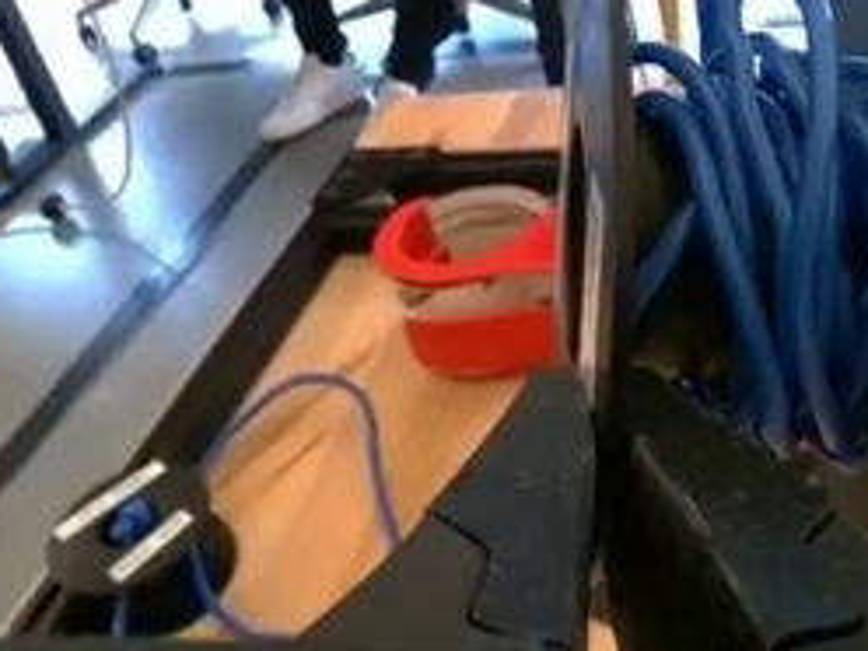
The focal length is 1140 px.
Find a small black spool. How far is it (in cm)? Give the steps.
Location: (145, 523)
Endpoints: (63, 594), (213, 519)
Apparent size = √((213 − 63)² + (594 − 519)²) = 168 px
Actual size ≈ 6.3 cm
Depth = focal length × actual size ÷ apparent size = 1140 × 6.3 ÷ 168 = 42.8 cm
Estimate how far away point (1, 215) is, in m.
2.959
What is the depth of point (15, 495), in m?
1.967
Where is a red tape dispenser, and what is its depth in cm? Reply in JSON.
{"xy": [477, 348], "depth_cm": 50.9}
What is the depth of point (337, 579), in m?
0.452
